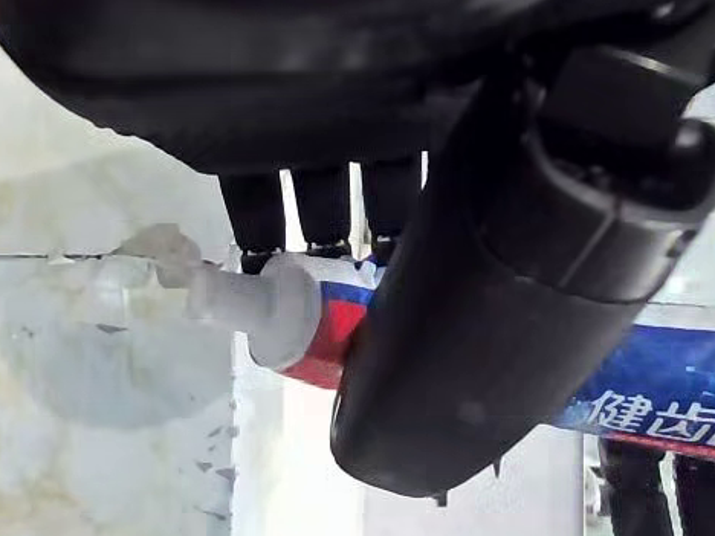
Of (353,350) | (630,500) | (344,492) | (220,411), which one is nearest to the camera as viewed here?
(353,350)

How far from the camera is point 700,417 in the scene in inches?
4.04

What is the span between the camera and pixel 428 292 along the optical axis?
55mm

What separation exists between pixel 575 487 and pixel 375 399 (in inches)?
26.73

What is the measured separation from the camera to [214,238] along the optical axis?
22.1cm

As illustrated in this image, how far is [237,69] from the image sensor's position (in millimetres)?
51

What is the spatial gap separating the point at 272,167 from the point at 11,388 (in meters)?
0.218

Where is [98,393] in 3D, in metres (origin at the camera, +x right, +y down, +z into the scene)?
(-0.124, 0.060, 0.215)

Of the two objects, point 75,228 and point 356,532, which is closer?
point 75,228

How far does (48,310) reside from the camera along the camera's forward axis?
22.6cm

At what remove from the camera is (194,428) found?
0.207 metres

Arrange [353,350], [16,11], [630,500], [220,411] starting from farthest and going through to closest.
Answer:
[220,411]
[630,500]
[353,350]
[16,11]

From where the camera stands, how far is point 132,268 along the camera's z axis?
22.4cm

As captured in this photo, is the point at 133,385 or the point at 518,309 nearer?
the point at 518,309

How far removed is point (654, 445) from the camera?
111 millimetres

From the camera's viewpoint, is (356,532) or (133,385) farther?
(356,532)

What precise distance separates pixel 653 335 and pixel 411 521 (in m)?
0.641

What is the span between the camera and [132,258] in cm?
22.5

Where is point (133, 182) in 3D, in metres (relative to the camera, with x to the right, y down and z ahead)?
(-0.110, -0.041, 0.232)

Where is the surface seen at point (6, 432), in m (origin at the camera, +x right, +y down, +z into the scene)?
(-0.172, 0.081, 0.219)

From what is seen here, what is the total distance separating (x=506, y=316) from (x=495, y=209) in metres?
0.012

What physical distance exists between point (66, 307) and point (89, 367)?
0.032 metres

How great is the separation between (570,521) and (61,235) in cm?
67.8
